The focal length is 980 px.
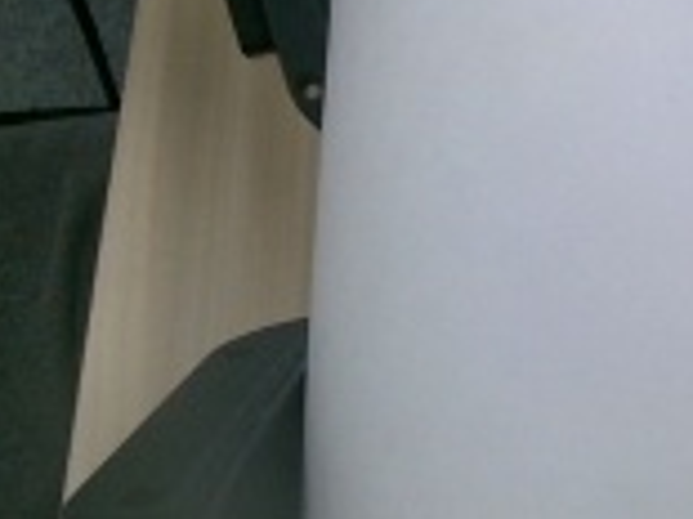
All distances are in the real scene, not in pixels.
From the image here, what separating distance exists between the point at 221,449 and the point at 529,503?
2.7cm

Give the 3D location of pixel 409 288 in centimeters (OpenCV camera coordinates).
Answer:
(0.5, 0.2, 7.2)

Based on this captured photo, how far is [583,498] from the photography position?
0.058 meters

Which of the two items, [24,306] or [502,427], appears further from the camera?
[24,306]

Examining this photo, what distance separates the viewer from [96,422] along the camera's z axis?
252 mm

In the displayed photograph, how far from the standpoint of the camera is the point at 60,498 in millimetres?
331

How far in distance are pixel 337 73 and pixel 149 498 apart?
0.133ft

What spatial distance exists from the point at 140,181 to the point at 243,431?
0.217 meters

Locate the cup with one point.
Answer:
(681, 342)

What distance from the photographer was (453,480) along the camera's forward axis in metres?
0.063

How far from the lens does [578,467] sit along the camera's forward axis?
5.9cm

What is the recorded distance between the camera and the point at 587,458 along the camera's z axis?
5.9 centimetres

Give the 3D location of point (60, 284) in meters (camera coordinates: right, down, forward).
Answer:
(-0.093, 0.009, 0.358)

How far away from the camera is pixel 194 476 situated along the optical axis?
75mm

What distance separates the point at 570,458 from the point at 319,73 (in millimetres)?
91

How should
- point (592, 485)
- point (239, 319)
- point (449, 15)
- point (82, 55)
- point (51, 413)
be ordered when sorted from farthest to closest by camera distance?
point (82, 55), point (51, 413), point (239, 319), point (449, 15), point (592, 485)

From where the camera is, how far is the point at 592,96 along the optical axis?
2.73 inches

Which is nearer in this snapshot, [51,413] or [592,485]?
[592,485]
